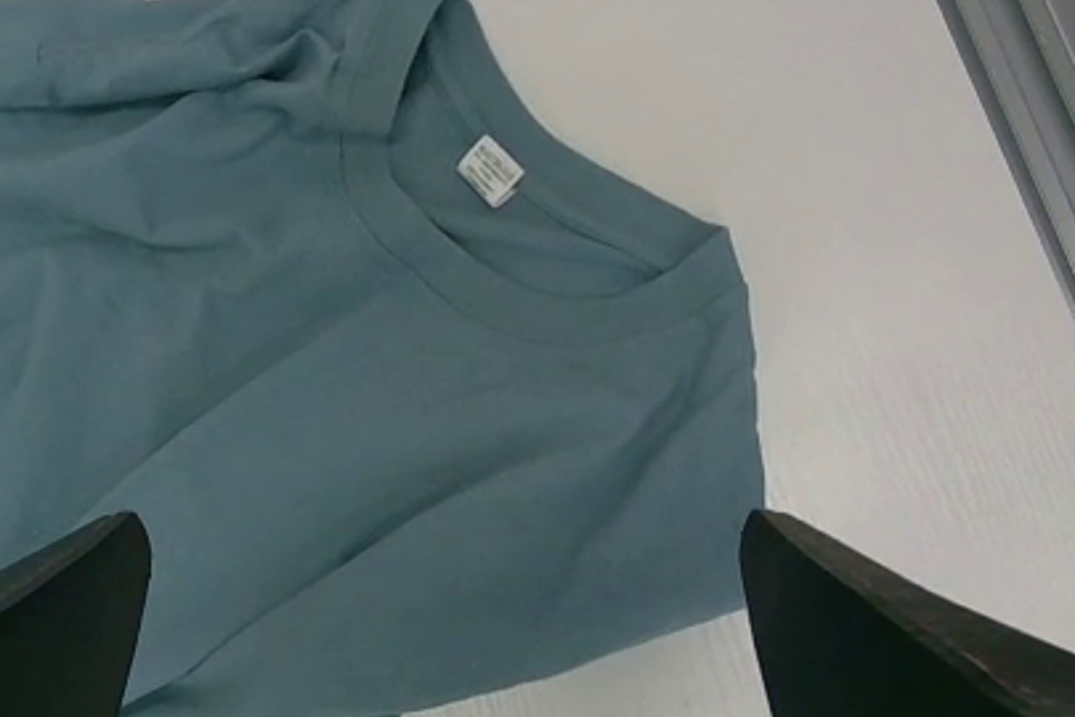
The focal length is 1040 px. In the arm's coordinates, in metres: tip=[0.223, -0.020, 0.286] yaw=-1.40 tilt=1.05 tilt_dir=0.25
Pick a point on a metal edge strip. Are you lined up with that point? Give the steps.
Metal edge strip: at (1041, 192)
Going straight down, the gripper lands at: (543, 569)
Error right in the picture ≈ 0.209 m
Error up in the picture ≈ 0.153 m
Picture right, in the arm's axes = (cos(yaw), sin(yaw)) = (cos(-1.40), sin(-1.40)) = (0.170, -0.985)
Picture up, in the arm's axes = (-sin(yaw), cos(yaw)) = (0.985, 0.170)
Move = error right · picture right + error up · picture up = 0.209 · (0.170, -0.985) + 0.153 · (0.985, 0.170) = (0.186, -0.180) m
Target = tip + move = (0.223, -0.020) + (0.186, -0.180) = (0.409, -0.200) m
Length of the move = √(0.186² + (-0.180)²) = 0.259 m
Lined up (within 0.02 m)? 0.259 ≥ 0.02, so no
